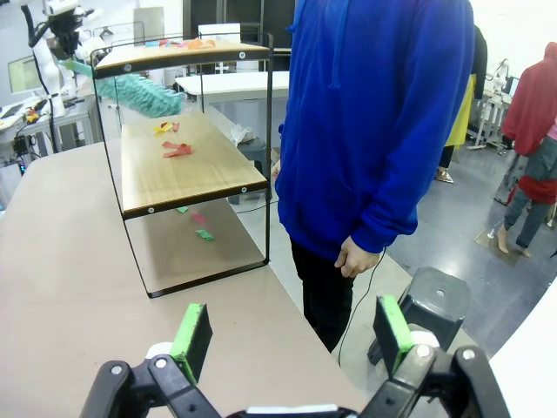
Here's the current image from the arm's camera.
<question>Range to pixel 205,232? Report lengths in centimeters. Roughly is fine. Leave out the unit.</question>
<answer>60</answer>
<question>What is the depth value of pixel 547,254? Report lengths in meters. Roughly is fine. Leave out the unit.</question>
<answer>1.80</answer>
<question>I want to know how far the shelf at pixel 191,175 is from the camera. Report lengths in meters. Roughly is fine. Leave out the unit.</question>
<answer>0.45</answer>
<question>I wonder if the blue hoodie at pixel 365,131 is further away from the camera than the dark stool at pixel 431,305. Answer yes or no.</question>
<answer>no</answer>
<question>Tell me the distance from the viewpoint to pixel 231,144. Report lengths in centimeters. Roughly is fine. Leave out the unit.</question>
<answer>55</answer>
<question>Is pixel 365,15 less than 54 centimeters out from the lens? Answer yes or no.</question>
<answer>yes</answer>
